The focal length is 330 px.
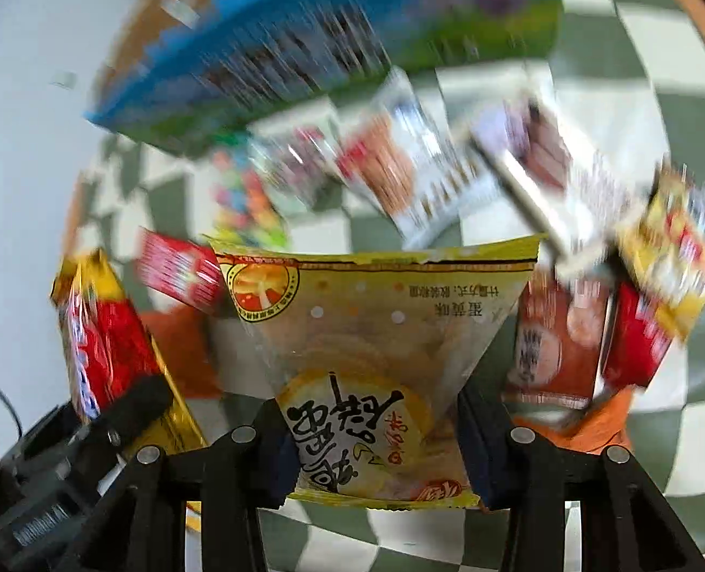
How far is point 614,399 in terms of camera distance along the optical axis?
0.146 m

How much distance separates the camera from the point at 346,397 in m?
0.088

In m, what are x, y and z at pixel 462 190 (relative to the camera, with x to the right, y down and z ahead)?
(0.065, -0.057, 0.188)

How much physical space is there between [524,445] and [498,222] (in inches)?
5.72

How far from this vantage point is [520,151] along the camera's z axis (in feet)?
0.554

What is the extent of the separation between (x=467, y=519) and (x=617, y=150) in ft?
0.893

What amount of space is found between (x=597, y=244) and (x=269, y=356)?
0.179m

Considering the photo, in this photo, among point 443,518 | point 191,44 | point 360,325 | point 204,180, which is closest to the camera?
point 360,325

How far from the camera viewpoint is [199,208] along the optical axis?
0.272 m

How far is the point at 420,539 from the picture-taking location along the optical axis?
20.5 centimetres

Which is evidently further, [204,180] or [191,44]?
[204,180]

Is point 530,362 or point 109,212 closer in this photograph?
point 530,362

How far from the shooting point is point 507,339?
182 millimetres

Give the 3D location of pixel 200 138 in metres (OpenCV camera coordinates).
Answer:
(-0.146, -0.137, 0.271)

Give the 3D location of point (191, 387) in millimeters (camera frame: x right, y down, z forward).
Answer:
(-152, 94, 278)

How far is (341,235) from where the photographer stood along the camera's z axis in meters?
0.225

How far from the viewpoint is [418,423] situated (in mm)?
89

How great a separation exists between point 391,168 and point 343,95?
0.234 ft

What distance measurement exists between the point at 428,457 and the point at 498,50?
232 millimetres

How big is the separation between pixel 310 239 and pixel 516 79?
180 millimetres

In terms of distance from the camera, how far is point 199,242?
0.273 m

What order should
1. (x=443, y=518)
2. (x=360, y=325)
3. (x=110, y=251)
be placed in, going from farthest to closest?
(x=110, y=251)
(x=443, y=518)
(x=360, y=325)

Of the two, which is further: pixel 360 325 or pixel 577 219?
pixel 577 219
